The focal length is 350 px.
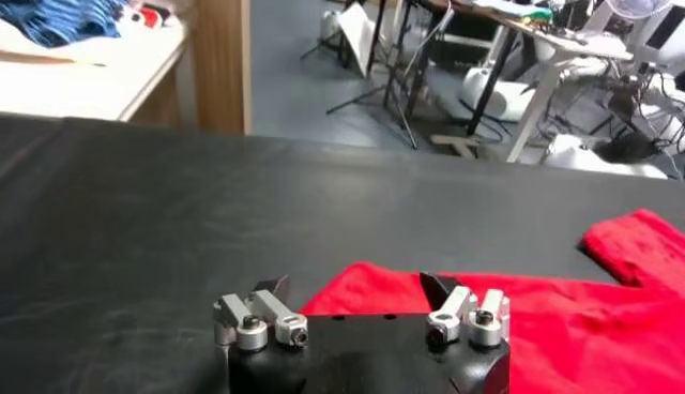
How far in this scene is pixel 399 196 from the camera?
0.381 meters

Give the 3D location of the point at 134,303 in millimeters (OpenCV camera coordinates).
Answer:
(-141, 71, 236)

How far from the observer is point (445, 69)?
352.9 centimetres

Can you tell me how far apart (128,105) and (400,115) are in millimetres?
1955

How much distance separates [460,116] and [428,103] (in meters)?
0.266

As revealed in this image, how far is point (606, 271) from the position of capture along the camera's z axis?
35.3 cm

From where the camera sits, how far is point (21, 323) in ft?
0.701

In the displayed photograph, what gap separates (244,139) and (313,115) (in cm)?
191.1

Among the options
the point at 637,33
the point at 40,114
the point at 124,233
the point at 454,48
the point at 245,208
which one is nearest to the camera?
the point at 124,233

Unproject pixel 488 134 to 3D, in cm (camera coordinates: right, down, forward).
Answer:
(102.7, -45.2, 247.8)

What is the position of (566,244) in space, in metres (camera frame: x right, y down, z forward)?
(0.236, 0.049, 0.369)

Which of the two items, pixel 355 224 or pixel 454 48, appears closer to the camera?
pixel 355 224

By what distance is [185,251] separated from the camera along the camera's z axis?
0.277 m

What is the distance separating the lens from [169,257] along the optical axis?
27.0cm

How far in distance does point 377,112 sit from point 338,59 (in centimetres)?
105.6

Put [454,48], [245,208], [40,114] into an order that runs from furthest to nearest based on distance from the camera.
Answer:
[454,48]
[40,114]
[245,208]

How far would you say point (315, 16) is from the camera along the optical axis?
4.302 metres

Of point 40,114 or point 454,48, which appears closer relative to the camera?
point 40,114

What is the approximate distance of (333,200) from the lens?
357mm

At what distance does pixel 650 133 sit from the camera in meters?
1.698

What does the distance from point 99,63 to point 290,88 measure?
2.102 m

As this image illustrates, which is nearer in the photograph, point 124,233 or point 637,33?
point 124,233

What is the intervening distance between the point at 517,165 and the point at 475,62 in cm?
363.6
